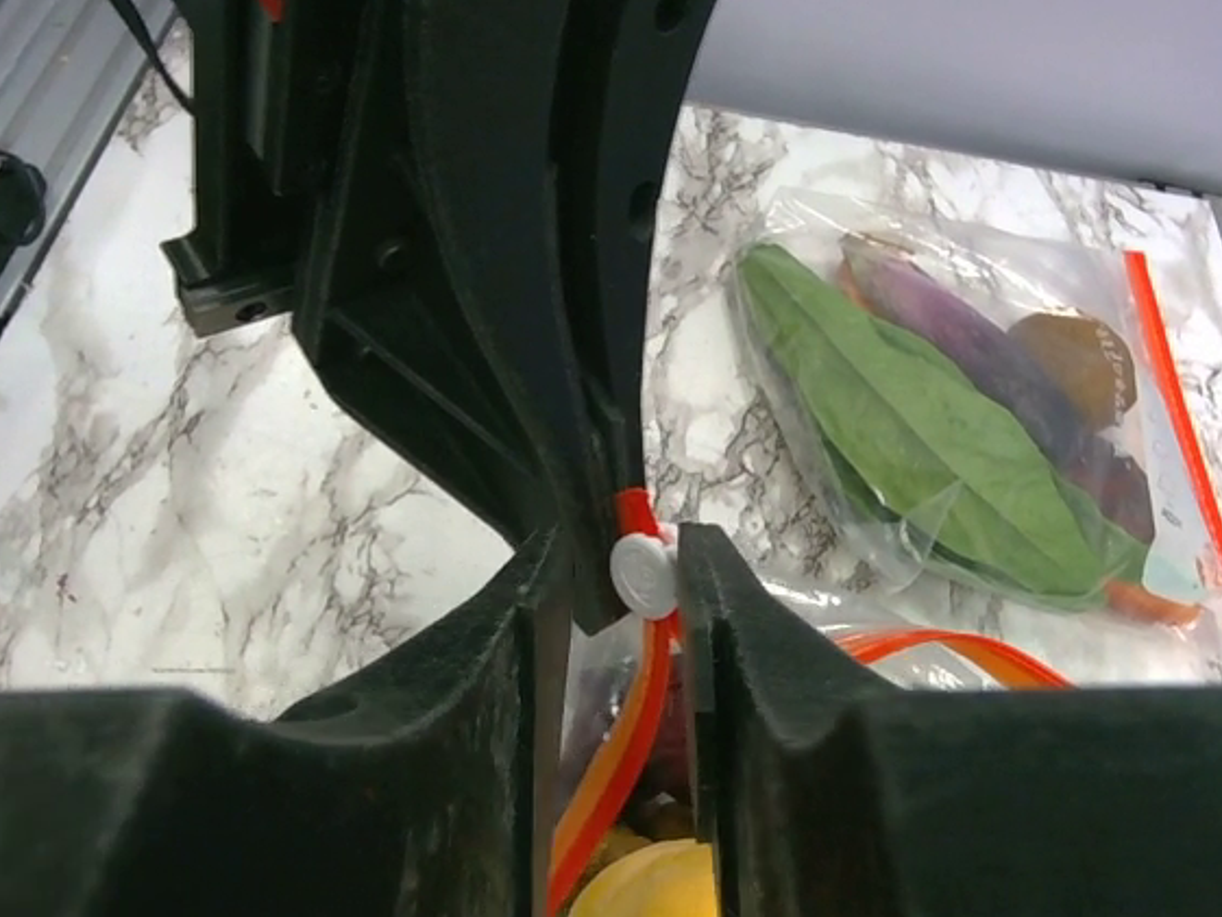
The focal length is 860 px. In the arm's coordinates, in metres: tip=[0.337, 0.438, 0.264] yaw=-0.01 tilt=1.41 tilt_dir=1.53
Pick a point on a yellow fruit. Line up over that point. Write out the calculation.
Yellow fruit: at (652, 902)
Going straight down, the gripper lands at: (618, 556)
Gap right in the picture ≈ 0.020 m
Gap up in the picture ≈ -0.054 m
Picture right, in the arm's axes = (cos(yaw), sin(yaw)) = (cos(-0.01), sin(-0.01)) = (1.000, -0.010)
Picture up, in the arm's axes = (-sin(yaw), cos(yaw)) = (0.010, 1.000)
Move = gap right × picture right + gap up × picture up = 0.020 × (1.000, -0.010) + (-0.054) × (0.010, 1.000) = (0.019, -0.054) m
New position = tip + move = (0.337, 0.438) + (0.019, -0.054) = (0.356, 0.384) m
Distance to move = √(0.019² + (-0.054)²) = 0.057 m
Lined up before the move (within 0.02 m)? 0.057 ≥ 0.02, so no
